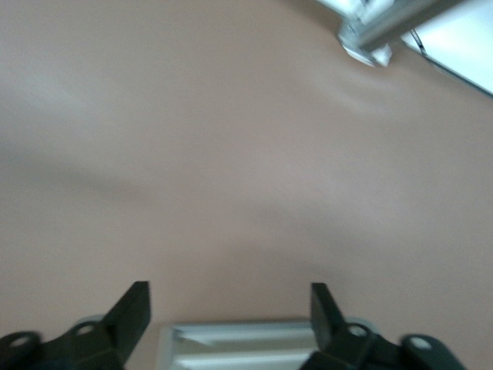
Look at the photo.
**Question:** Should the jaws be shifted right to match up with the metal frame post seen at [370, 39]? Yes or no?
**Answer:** yes

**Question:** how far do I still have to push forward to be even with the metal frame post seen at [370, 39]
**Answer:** 261 mm

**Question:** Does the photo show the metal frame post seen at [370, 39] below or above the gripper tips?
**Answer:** above

